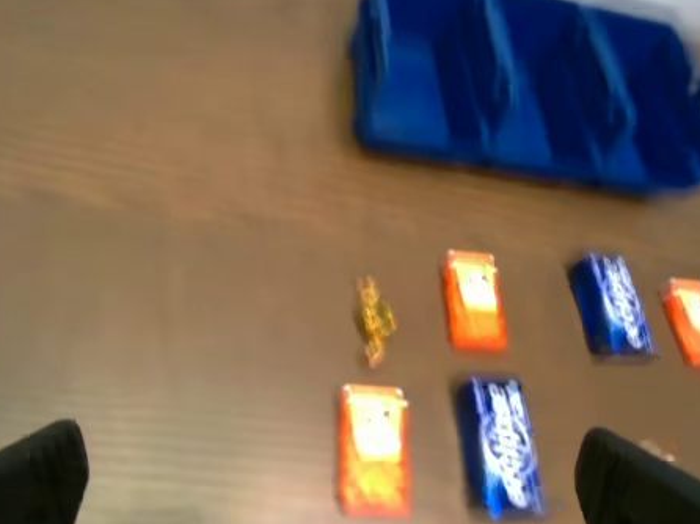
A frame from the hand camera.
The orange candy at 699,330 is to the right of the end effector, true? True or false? true
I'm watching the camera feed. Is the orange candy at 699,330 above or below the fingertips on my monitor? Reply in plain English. The orange candy at 699,330 appears above the fingertips in the picture.
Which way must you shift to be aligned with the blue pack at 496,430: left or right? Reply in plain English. Horizontally, the blue pack at 496,430 is offset from the gripper to the right.
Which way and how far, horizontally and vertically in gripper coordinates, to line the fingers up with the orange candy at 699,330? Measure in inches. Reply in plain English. Aligning the claw with the orange candy at 699,330 in gripper coordinates takes 10.8 in to the right and 5.6 in down.
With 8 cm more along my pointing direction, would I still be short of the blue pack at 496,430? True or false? true
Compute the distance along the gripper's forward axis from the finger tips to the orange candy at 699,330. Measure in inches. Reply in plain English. In the gripper's forward direction, the gap from the tips to the orange candy at 699,330 measures 10.8 in.
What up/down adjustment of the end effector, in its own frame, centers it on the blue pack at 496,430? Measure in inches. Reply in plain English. The up/down move of the end effector in its own frame that lines it up with the blue pack at 496,430 is 5.8 in down.
